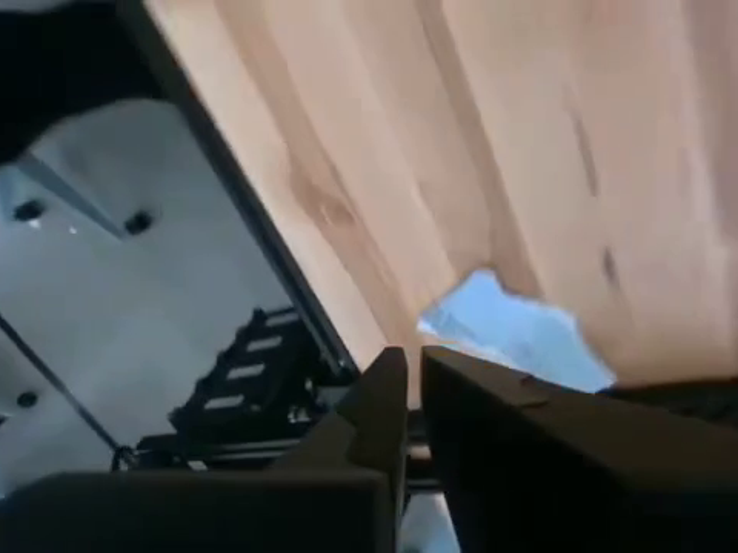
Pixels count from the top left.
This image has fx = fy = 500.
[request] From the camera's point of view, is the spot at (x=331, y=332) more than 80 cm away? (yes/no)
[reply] no
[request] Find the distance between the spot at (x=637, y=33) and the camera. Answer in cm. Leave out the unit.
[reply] 20.7
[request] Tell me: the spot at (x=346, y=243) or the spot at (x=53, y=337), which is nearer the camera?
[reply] spot at (x=346, y=243)
